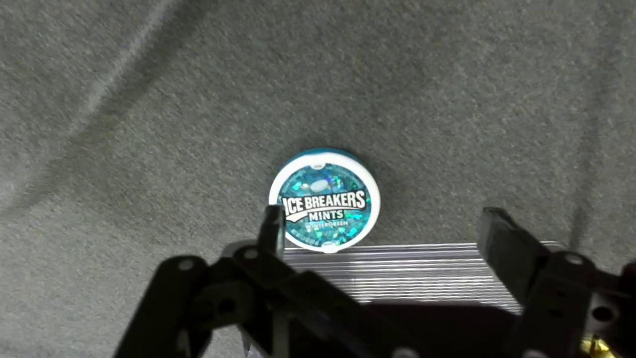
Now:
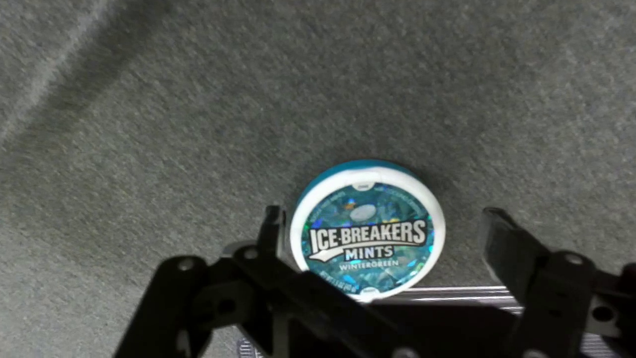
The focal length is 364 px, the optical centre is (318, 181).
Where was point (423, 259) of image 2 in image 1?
[365, 220]
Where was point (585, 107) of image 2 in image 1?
[477, 107]
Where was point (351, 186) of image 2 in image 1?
[309, 166]
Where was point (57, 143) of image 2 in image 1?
[105, 138]
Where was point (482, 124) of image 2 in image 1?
[405, 120]
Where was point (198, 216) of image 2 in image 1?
[204, 190]
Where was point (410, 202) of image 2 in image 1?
[351, 177]
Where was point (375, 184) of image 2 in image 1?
[326, 164]
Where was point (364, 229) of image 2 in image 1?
[321, 198]
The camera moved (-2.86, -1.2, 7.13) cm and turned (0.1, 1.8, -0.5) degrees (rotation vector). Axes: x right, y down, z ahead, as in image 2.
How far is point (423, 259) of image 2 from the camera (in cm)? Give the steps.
Match in image 1: (365, 220)
Lens distortion: small
With the camera's turn undone = (365, 220) rotated by (-0.1, -1.8, 0.5) degrees = (353, 221)
Shift in x = 353 - 423 = -70 px
Pixels from centre = 353 - 318 = 35 px
Depth = (focal length * move right - pixels from centre * move ahead) / shift = (364 * (-2.86) - 35 * 7.13) / (-70) = (-1041.04 - 249.55) / (-70) = -1290.59 / (-70) = 18.4 cm
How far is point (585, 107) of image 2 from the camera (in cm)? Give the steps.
Match in image 1: (477, 107)
Lens distortion: small
With the camera's turn undone = (477, 107) rotated by (-0.1, -1.8, 0.5) degrees = (464, 110)
Shift in x = 464 - 585 = -121 px
Pixels from centre = 464 - 318 = 146 px
Depth = (focal length * move right - pixels from centre * move ahead) / shift = (364 * (-2.86) - 146 * 7.13) / (-121) = (-1041.04 - 1040.98) / (-121) = -2082.02 / (-121) = 17.2 cm
